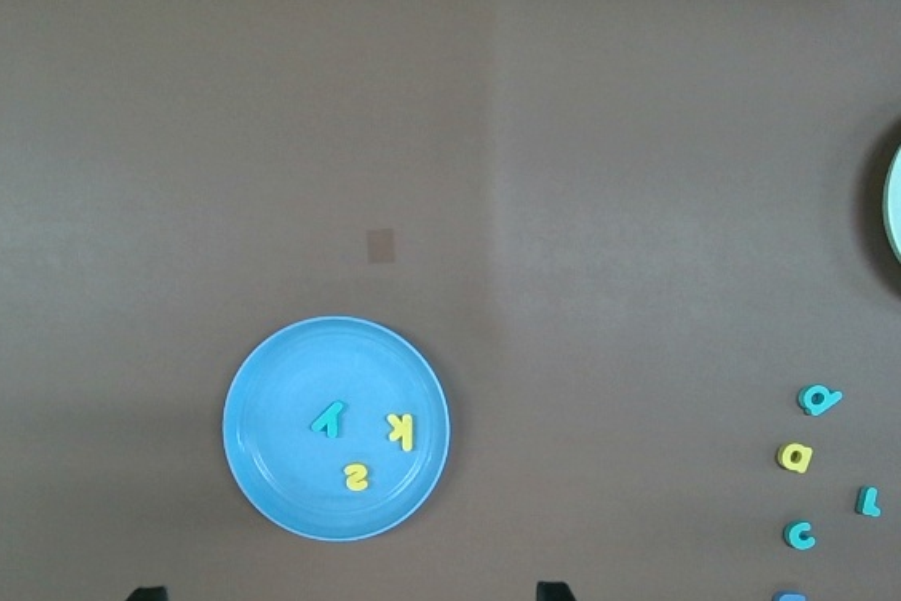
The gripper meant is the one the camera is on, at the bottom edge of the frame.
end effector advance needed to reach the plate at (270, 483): 15.3 in
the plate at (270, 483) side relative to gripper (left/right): left
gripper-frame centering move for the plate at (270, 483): 4.0 in to the left, 3.2 in down
